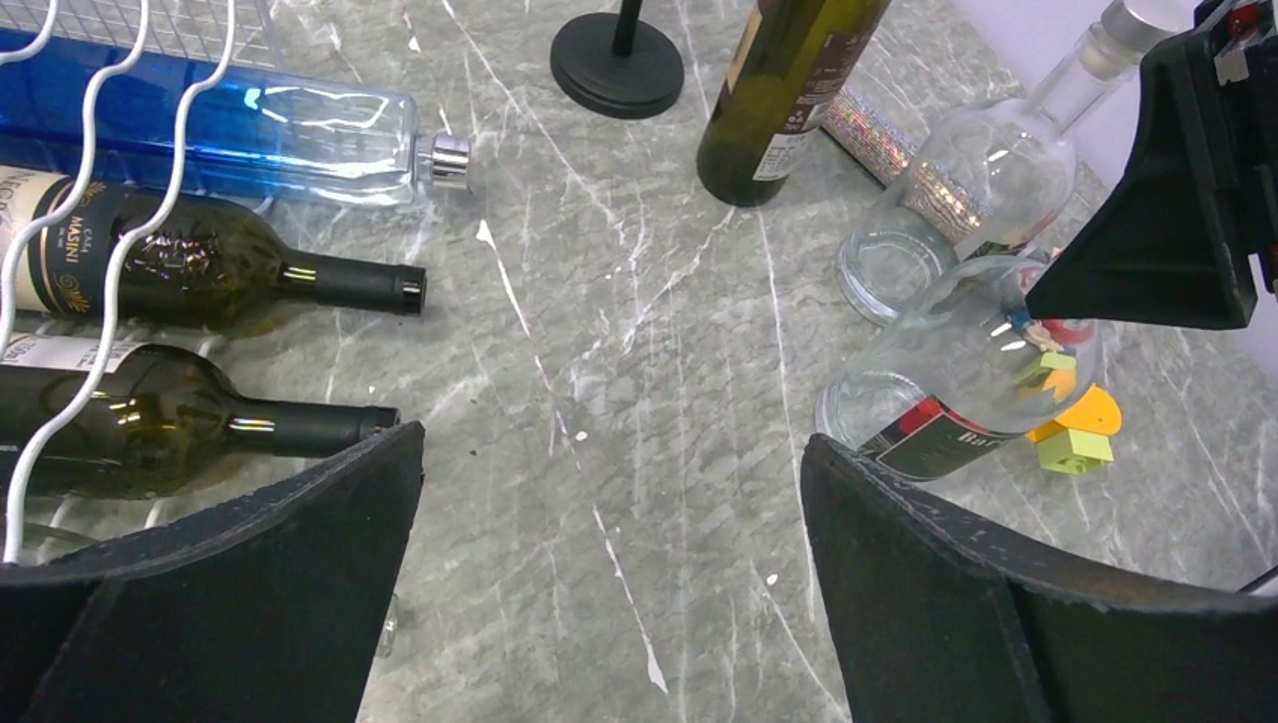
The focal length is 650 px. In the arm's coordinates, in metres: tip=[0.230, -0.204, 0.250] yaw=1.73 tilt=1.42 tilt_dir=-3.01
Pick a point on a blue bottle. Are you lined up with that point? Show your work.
Blue bottle: pixel (294, 136)
Going straight down, the gripper lands at: (519, 613)
Error right in the picture ≈ -0.166 m
Error up in the picture ≈ 0.249 m
Picture right, in the arm's axes = (cos(yaw), sin(yaw)) = (cos(1.73), sin(1.73)) = (-0.159, 0.987)
Picture up, in the arm's axes = (-sin(yaw), cos(yaw)) = (-0.987, -0.159)
Move = error right * picture right + error up * picture up = -0.166 * (-0.159, 0.987) + 0.249 * (-0.987, -0.159) = (-0.219, -0.203) m
New position = tip + move = (0.230, -0.204) + (-0.219, -0.203) = (0.011, -0.407) m
Distance to move = sqrt((-0.219)^2 + (-0.203)^2) = 0.299 m
Lined up (within 0.02 m)? 0.299 >= 0.02, so no
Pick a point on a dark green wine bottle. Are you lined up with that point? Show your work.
Dark green wine bottle: pixel (805, 38)
Going straight down, the gripper lands at: (519, 613)
Error right in the picture ≈ 0.124 m
Error up in the picture ≈ 0.309 m
Picture right, in the arm's axes = (cos(yaw), sin(yaw)) = (cos(1.73), sin(1.73)) = (-0.159, 0.987)
Picture up, in the arm's axes = (-sin(yaw), cos(yaw)) = (-0.987, -0.159)
Move = error right * picture right + error up * picture up = 0.124 * (-0.159, 0.987) + 0.309 * (-0.987, -0.159) = (-0.325, 0.073) m
New position = tip + move = (0.230, -0.204) + (-0.325, 0.073) = (-0.095, -0.131) m
Distance to move = sqrt((-0.325)^2 + 0.073^2) = 0.333 m
Lined up (within 0.02 m)? 0.333 >= 0.02, so no
